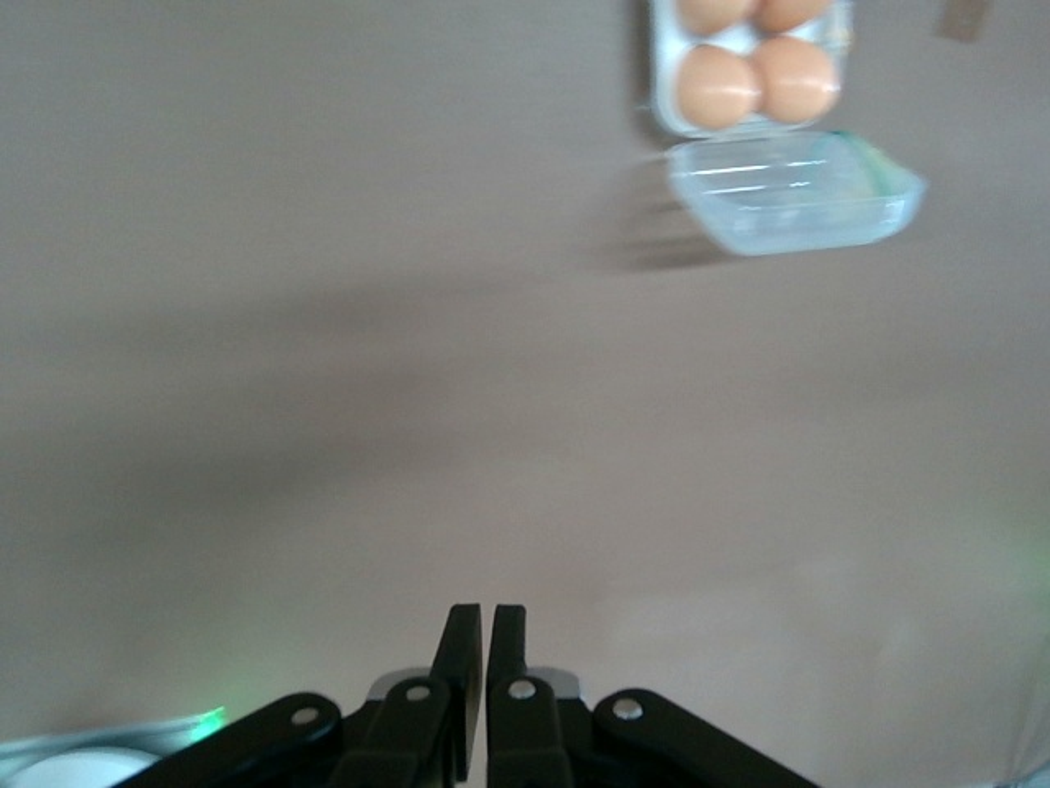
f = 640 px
The physical width of the brown egg seen at <793, 66> comes out to 0.04 m.
